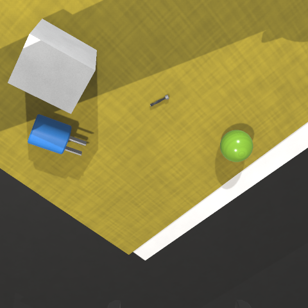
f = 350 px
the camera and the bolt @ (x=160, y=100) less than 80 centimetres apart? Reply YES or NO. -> YES
